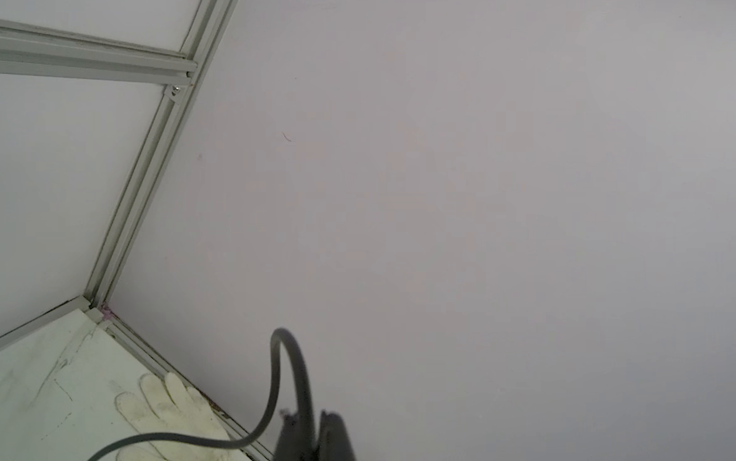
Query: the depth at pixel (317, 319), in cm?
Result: roughly 61.8 centimetres
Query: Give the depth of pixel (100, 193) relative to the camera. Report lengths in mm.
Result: roughly 547 millimetres
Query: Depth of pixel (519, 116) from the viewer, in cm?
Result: roughly 49.8 centimetres
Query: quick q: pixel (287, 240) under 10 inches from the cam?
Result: no
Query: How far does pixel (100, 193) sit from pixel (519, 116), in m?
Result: roughly 0.551 metres
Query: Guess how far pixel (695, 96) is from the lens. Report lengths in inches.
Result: roughly 18.3 inches
